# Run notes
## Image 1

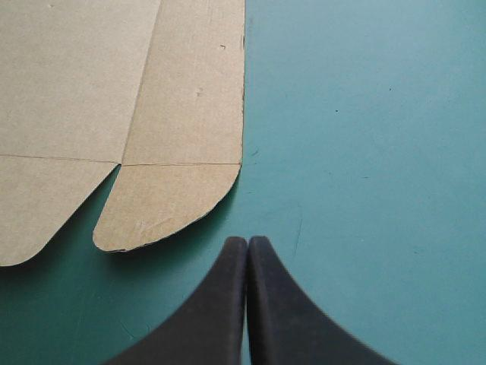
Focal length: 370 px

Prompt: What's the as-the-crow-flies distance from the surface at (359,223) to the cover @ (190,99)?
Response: I'd say 7.2 inches.

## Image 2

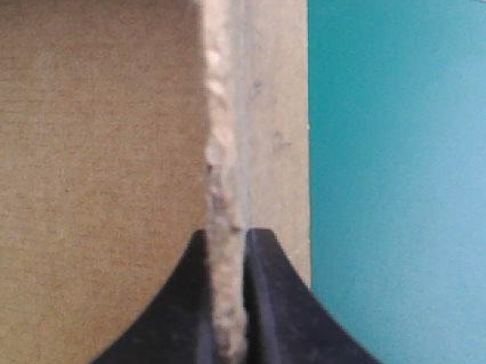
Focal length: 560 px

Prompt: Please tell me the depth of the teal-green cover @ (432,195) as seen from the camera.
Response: Estimated at 17.8 inches.

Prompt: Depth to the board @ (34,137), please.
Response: Roughly 9.3 inches from the viewpoint.

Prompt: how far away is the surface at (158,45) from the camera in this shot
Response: Close to 8.4 inches.

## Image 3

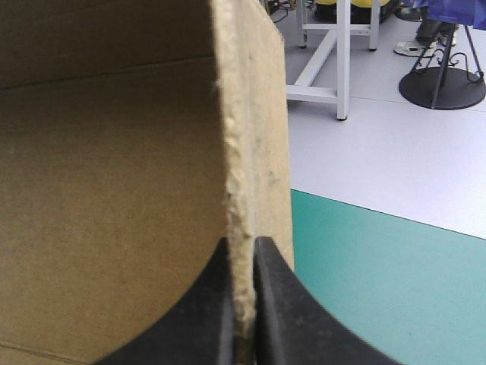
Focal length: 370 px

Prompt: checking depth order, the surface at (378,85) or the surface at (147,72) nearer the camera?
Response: That's the surface at (147,72).

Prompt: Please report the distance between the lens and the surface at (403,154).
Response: Estimated at 86.4 inches.

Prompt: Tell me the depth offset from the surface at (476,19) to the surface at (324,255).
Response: Something like -57.1 inches.

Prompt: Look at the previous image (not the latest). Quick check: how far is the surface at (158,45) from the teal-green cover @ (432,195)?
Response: My estimate is 12.1 inches.

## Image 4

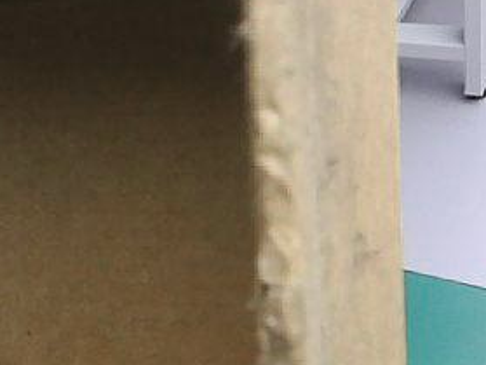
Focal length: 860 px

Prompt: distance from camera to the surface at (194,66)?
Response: Somewhere near 9.0 inches.

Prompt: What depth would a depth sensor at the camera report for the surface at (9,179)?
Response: About 9.8 inches from the camera.

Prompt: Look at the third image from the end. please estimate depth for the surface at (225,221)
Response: It's roughly 4.0 inches from the lens.

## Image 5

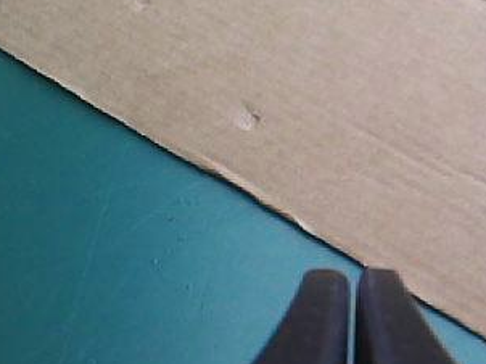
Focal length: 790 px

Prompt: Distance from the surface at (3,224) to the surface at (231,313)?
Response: approx 3.2 inches

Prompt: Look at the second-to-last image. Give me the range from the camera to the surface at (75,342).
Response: About 9.5 inches from the camera.

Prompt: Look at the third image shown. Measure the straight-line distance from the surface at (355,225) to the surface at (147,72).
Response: Estimated: 23.2 inches.

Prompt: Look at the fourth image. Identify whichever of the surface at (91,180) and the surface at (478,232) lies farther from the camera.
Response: The surface at (478,232) sits farther back.

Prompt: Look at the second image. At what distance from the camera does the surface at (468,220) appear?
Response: 17.2 inches.

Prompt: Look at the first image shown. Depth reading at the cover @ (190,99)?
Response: Its depth is about 13.5 inches.

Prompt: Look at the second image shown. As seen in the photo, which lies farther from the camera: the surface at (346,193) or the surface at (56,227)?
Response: the surface at (346,193)

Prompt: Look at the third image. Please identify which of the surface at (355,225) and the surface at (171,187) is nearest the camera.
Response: I'd say the surface at (171,187).

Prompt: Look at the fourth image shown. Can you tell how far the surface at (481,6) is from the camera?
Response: Somewhere near 92.7 inches.

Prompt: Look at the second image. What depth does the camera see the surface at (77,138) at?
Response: Maybe 9.0 inches.

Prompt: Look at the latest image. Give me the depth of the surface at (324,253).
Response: The surface at (324,253) sits about 10.0 inches away.

